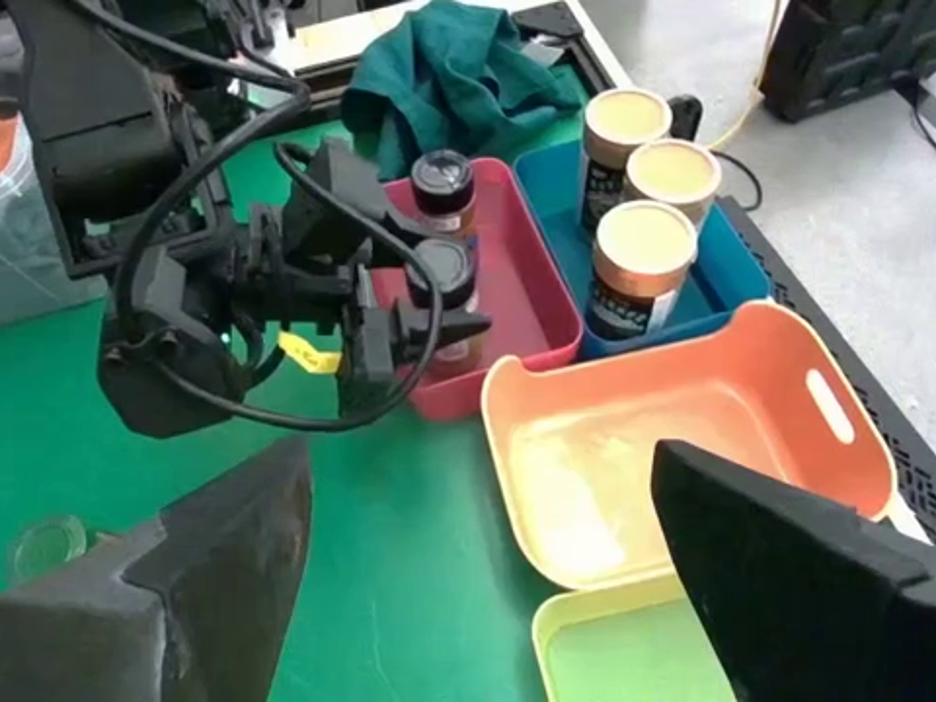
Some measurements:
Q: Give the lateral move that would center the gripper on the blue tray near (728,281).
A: Looks like 20.3 cm right.
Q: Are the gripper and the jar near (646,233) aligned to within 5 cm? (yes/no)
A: No
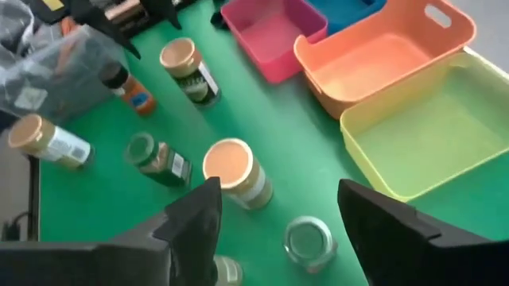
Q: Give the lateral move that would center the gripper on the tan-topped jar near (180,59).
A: Looks like 12.5 cm left.
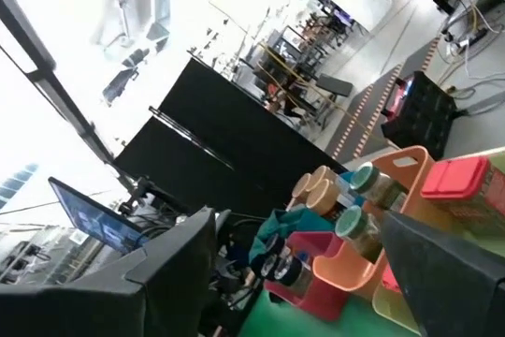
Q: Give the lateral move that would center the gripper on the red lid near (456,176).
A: Looks like 16.8 cm right.
